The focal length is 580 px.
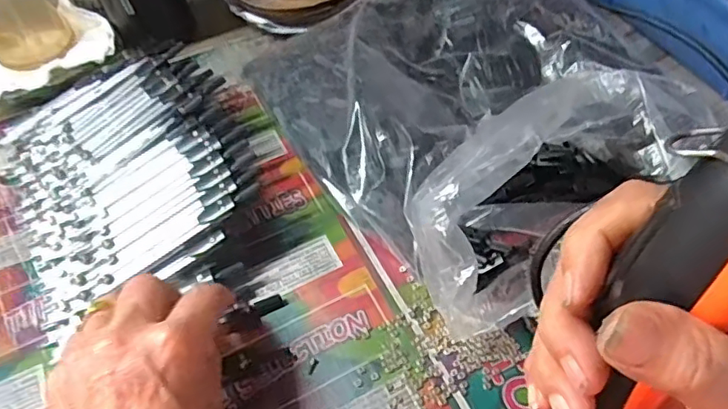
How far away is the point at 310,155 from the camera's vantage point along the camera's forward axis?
395 millimetres

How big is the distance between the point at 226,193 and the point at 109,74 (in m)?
0.181

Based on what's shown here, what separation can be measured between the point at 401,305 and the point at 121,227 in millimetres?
181

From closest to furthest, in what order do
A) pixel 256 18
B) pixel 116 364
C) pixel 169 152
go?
pixel 116 364 < pixel 169 152 < pixel 256 18

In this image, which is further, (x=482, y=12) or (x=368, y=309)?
(x=482, y=12)

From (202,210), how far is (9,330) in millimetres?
139

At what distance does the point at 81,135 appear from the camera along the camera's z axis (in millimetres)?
455

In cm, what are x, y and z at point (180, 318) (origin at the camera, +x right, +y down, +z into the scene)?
(-8.0, 5.1, 27.1)

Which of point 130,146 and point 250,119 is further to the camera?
point 250,119

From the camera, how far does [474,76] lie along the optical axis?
43.1 cm

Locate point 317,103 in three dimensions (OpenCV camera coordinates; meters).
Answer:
(-0.028, -0.067, 0.403)

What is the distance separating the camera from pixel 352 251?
38.2 centimetres

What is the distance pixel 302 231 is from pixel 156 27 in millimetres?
258

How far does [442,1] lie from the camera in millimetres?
457

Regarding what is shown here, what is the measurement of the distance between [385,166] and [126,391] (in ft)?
0.588

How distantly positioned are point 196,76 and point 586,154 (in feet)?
0.928

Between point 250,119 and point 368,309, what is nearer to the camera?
point 368,309

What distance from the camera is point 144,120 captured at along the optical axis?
1.441 ft

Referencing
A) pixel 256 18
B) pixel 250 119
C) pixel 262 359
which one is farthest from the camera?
pixel 256 18

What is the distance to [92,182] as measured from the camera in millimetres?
422

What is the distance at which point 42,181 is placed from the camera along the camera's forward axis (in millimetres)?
451

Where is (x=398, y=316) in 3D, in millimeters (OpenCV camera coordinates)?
(22, 68, 346)

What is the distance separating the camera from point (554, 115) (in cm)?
33.2
